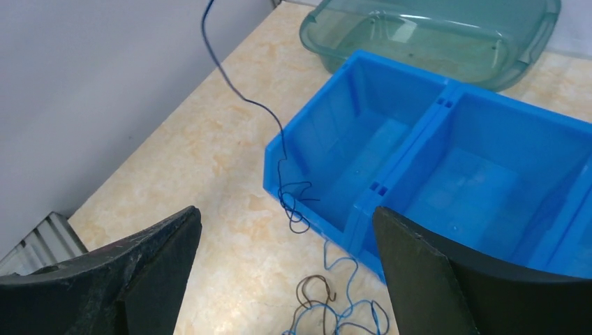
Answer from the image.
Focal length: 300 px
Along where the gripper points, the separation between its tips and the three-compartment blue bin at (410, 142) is 16.1 cm.
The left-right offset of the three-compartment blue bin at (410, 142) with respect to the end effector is 13.2 cm to the right.
